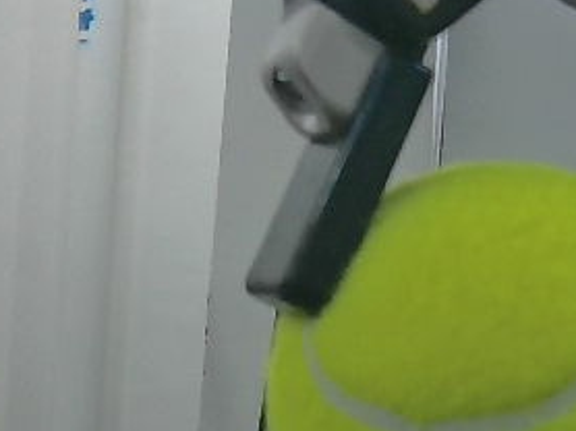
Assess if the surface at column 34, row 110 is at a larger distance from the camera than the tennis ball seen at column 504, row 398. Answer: Yep
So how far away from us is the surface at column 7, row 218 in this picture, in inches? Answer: Depth: 106.5 in.
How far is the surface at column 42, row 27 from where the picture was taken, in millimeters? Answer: Approximately 2754 mm.
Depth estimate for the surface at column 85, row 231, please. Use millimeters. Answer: It's 2569 mm away.
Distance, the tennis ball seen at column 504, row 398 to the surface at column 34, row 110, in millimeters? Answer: Looks like 2741 mm.
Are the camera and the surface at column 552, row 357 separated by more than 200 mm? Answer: Nope
